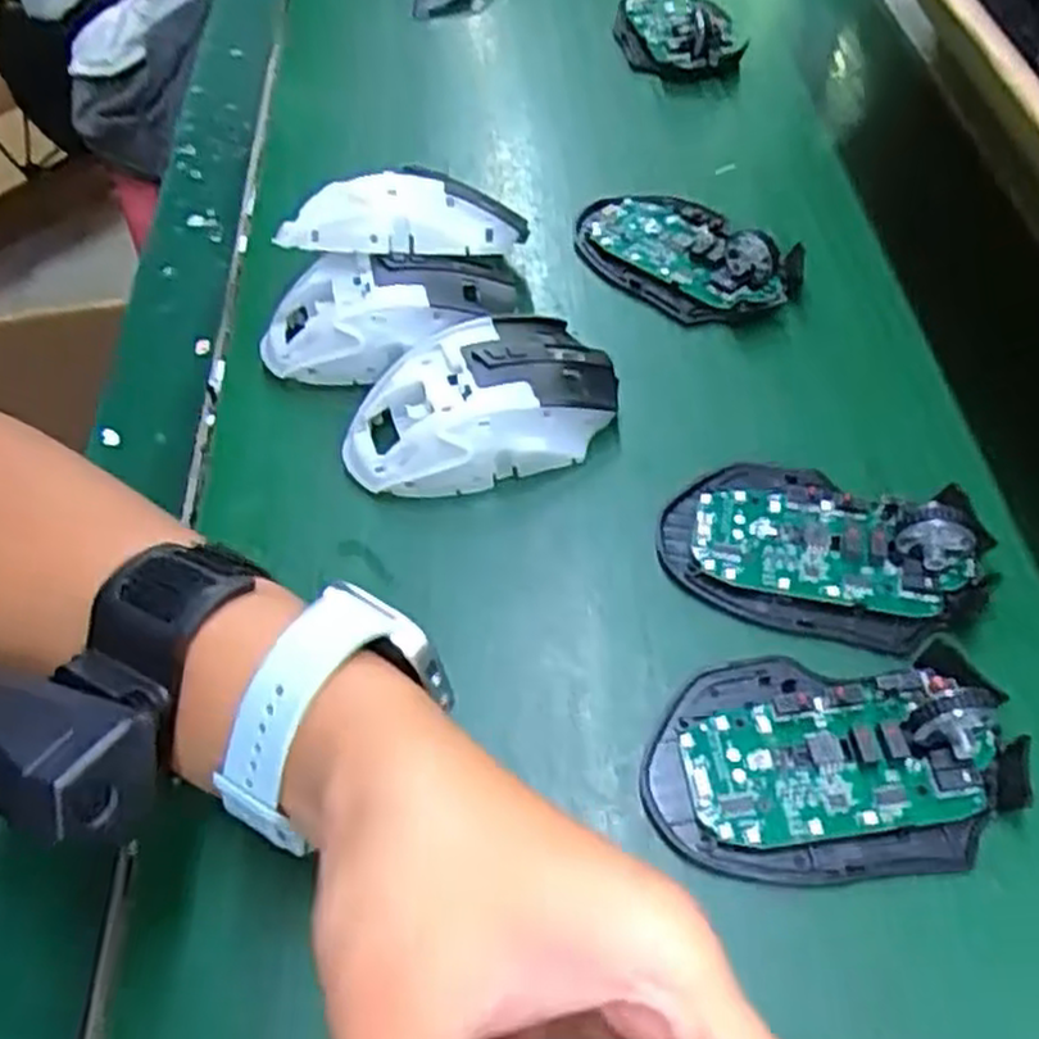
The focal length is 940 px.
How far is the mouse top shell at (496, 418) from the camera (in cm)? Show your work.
Endpoints: (341, 450), (615, 370)
True size ≈ 11.7 cm
Size in pixels = √((615 − 341)² + (450 − 370)²) = 285 px
Distance from the camera = focal length × true size ÷ size in pixels = 940 × 11.7 ÷ 285 = 38.6 cm
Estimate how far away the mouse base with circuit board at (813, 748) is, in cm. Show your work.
Endpoints: (640, 786), (1029, 745)
True size ≈ 12.3 cm
Size in pixels = √((1029 − 640)² + (786 − 745)²) = 391 px
Distance from the camera = focal length × true size ÷ size in pixels = 940 × 12.3 ÷ 391 = 29.6 cm
